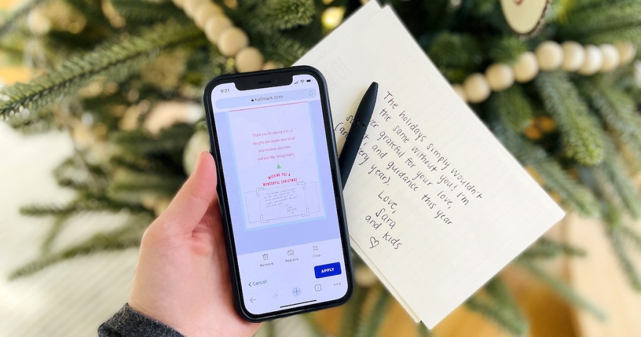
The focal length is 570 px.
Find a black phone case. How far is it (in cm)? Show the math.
Position in the image: (224, 202)
Endpoints: (266, 71), (288, 314)
Span in pixels = sqrt((288 - 266)^2 + (314 - 71)^2) = 244 px
Actual span ≈ 15.2 cm
Distance from the camera = focal length * actual span / span in pixels = 570 * 15.2 / 244 = 35.5 cm
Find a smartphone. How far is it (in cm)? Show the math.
Position in the image: (278, 191)
Endpoints: (263, 72), (296, 312)
Span in pixels = sqrt((296 - 263)^2 + (312 - 72)^2) = 242 px
Actual span ≈ 15.3 cm
Distance from the camera = focal length * actual span / span in pixels = 570 * 15.3 / 242 = 36.0 cm
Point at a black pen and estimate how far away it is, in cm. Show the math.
Position in the image: (357, 132)
Endpoints: (343, 187), (374, 82)
Span in pixels = sqrt((374 - 343)^2 + (187 - 82)^2) = 109 px
Actual span ≈ 6.9 cm
Distance from the camera = focal length * actual span / span in pixels = 570 * 6.9 / 109 = 36.1 cm
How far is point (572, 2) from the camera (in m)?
0.385
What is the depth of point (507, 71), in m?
0.382
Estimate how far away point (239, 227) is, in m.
0.357
